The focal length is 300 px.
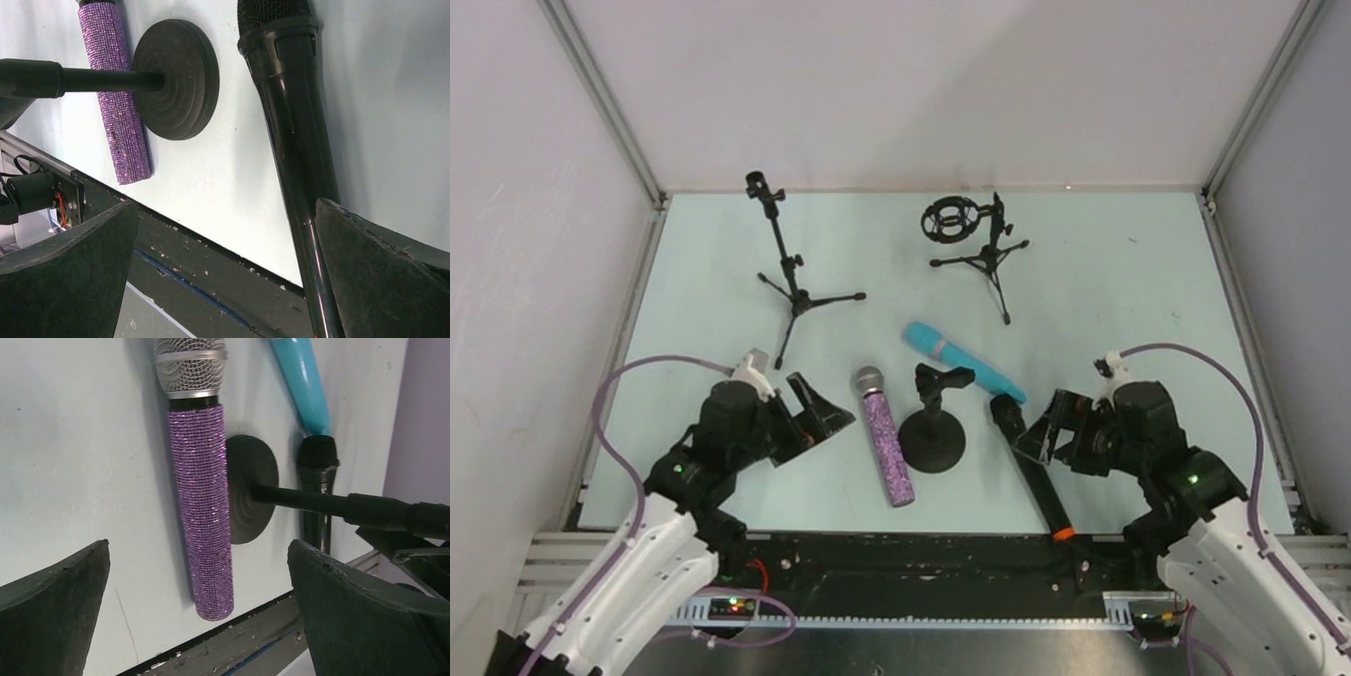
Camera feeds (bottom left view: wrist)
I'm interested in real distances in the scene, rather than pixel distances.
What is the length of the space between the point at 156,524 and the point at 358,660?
18.1 cm

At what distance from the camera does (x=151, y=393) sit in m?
0.216

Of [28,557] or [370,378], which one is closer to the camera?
[28,557]

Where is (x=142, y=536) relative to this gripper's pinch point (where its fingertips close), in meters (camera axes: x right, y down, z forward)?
(-0.050, 0.003, 0.081)

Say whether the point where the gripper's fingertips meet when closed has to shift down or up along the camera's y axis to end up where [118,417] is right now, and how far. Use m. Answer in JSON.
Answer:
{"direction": "up", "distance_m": 0.079}

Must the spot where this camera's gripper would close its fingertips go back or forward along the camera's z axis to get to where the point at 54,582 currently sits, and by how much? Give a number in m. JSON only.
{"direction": "back", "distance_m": 0.060}

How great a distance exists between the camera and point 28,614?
75mm

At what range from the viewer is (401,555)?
32.7 cm

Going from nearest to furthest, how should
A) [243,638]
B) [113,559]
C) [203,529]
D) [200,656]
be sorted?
[113,559] → [203,529] → [200,656] → [243,638]

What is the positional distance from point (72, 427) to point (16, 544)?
76 mm

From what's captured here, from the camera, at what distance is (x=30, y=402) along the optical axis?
0.515 ft

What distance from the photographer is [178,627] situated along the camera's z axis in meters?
0.279

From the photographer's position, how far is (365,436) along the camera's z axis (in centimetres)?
58.4

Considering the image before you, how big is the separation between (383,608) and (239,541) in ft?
0.778

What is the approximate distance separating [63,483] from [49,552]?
0.043m

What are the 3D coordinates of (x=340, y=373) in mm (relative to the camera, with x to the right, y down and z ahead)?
(167, -195, 455)

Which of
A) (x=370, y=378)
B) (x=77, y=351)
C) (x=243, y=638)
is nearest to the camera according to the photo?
(x=77, y=351)

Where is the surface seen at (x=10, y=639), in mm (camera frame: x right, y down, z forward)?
(-51, 32, 68)

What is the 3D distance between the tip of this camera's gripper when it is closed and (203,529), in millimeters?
93

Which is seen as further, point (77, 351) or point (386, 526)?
point (386, 526)

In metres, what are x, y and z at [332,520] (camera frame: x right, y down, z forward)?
(0.182, 0.023, 0.529)

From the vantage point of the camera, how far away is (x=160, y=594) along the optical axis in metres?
0.253

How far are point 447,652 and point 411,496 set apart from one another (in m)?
0.804

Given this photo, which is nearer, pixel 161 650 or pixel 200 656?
pixel 161 650

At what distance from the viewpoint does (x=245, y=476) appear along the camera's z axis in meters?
0.288

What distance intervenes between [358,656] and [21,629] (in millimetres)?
89

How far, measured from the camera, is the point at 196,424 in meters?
0.206
